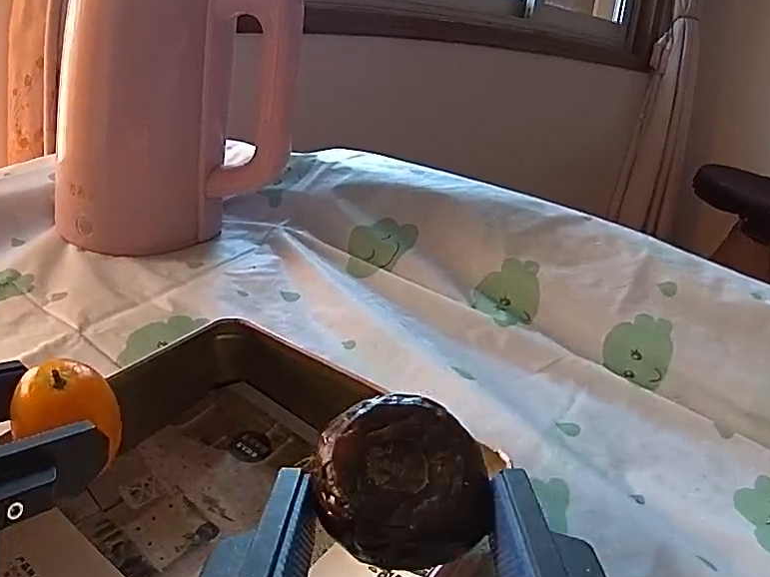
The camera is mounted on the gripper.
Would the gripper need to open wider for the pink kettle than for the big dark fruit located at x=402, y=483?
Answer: Yes
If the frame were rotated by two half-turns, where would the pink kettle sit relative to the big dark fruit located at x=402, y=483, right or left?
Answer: Left
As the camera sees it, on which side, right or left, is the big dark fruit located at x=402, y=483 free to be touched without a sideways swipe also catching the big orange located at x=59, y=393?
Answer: Right
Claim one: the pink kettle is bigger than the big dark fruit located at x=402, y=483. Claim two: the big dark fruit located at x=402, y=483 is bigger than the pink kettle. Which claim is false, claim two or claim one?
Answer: Claim two
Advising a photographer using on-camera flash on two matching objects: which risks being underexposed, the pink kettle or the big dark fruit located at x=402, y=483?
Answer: The pink kettle
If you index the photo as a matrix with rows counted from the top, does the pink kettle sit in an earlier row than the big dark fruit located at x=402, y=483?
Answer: Yes
